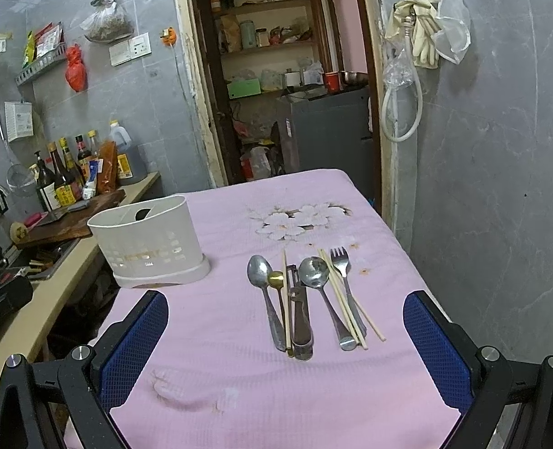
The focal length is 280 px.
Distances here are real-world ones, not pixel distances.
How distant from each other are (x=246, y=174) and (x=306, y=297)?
5.434 ft

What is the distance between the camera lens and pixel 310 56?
201.8cm

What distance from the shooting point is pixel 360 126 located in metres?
1.371

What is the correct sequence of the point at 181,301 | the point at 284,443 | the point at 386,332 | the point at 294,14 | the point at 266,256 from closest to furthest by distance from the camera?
the point at 284,443, the point at 386,332, the point at 181,301, the point at 266,256, the point at 294,14

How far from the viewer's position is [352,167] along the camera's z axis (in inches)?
58.12

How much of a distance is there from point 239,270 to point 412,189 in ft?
3.237

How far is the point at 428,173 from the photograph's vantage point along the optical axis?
3.233 ft

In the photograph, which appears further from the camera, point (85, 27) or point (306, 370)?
point (85, 27)

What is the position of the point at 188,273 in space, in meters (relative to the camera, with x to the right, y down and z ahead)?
(-0.141, 0.079, 0.426)

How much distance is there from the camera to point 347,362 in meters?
0.263

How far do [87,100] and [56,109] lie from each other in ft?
0.614

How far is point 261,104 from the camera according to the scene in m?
2.076

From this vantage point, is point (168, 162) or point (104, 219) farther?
point (168, 162)

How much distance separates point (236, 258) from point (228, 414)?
29.0 centimetres

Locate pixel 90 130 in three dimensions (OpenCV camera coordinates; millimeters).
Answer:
(-765, -372, 907)

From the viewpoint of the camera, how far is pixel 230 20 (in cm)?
175.8

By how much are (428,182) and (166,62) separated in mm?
1115

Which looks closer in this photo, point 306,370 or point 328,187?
point 306,370

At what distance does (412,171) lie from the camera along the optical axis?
1089mm

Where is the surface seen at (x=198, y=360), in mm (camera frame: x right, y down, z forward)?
(-92, 159, 290)

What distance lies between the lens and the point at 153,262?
40.8cm

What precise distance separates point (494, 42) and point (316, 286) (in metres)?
0.735

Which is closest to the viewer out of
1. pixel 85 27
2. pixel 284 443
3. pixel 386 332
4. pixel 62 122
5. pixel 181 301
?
pixel 284 443
